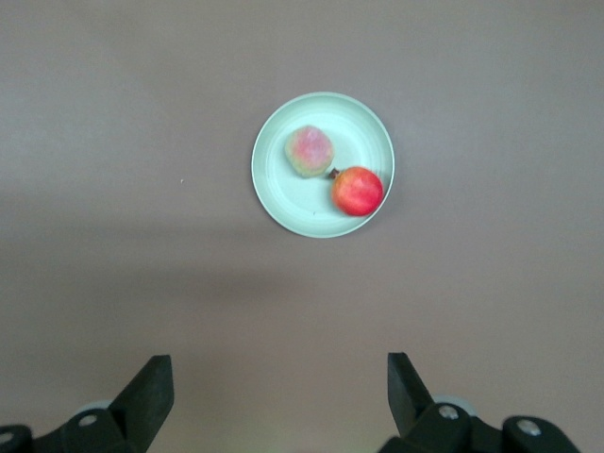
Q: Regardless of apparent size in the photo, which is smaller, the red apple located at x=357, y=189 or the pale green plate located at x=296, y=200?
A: red apple
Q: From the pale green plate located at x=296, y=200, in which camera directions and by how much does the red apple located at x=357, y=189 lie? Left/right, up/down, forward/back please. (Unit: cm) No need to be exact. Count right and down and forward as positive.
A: [+9, -1, -7]
